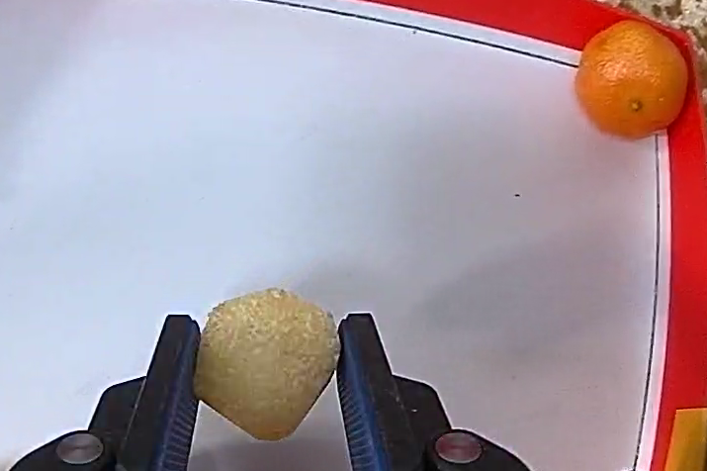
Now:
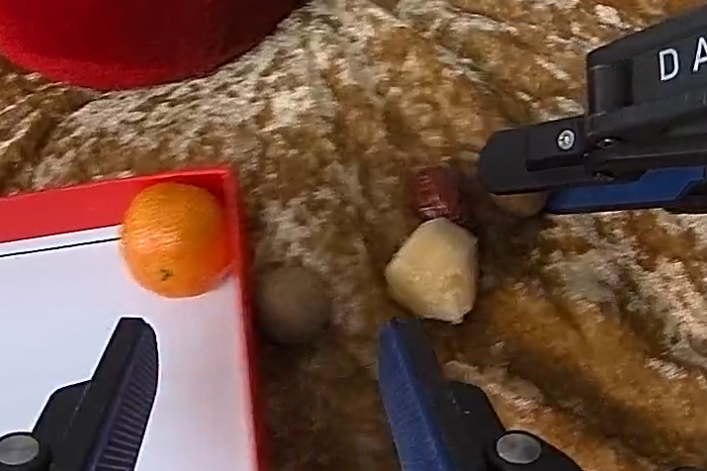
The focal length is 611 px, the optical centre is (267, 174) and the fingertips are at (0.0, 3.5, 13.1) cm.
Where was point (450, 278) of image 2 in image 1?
out of view
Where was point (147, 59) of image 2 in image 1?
out of view
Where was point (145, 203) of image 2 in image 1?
[639, 33]
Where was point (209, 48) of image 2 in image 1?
out of view
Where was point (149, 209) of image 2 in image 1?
[645, 40]
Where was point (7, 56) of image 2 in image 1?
out of view
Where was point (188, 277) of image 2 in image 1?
[650, 118]
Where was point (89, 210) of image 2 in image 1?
[534, 16]
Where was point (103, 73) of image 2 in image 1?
out of view
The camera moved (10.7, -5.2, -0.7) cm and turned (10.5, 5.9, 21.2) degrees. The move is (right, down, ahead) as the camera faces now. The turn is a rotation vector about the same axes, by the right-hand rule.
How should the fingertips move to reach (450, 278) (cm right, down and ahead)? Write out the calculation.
Same point in image 1: out of view, so can't triangulate
Depth by eye ≈ 16.3 cm
Right of the camera ≈ 5.1 cm
Down from the camera ≈ 2.9 cm
Offset = (right, down, depth) − fingertips = (5.1, 2.9, 16.3) − (0.0, 3.5, 13.1) = (5.1, -0.6, 3.2) cm
Would the fingertips close on that exact spot? no
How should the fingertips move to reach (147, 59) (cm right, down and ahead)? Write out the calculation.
Same point in image 1: out of view, so can't triangulate
Depth by eye ≈ 22.4 cm
Right of the camera = (x − centre x) × depth / focal length = (147 − 267) × 22.4 / 611 = -4.4 cm
Down from the camera = (y − centre y) × depth / focal length = (59 − 174) × 22.4 / 611 = -4.2 cm
Offset = (right, down, depth) − fingertips = (-4.4, -4.2, 22.4) − (0.0, 3.5, 13.1) = (-4.4, -7.7, 9.3) cm
Would the fingertips close on that exact spot? no
